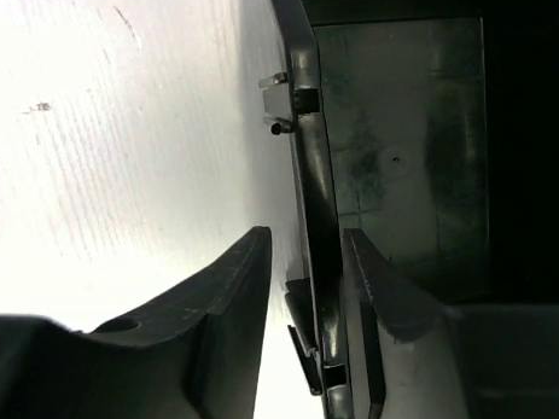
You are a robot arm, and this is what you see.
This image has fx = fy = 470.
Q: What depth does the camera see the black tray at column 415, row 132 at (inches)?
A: Maybe 8.4 inches.
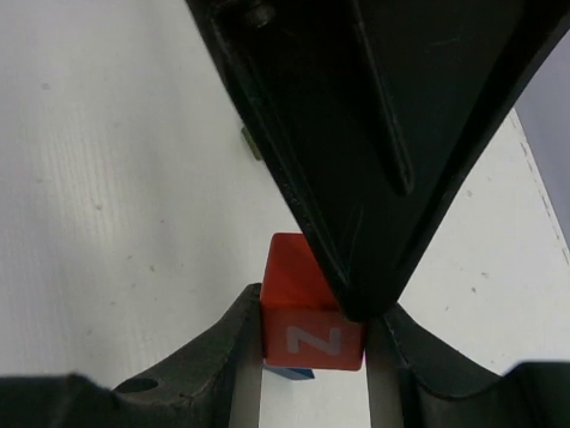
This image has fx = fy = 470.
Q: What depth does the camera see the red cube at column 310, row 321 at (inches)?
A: Maybe 4.9 inches.
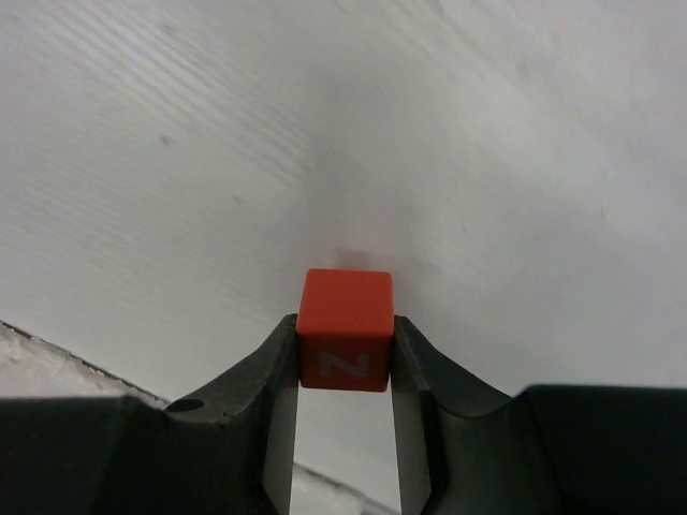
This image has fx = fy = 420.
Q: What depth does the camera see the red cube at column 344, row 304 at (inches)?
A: Maybe 5.1 inches.
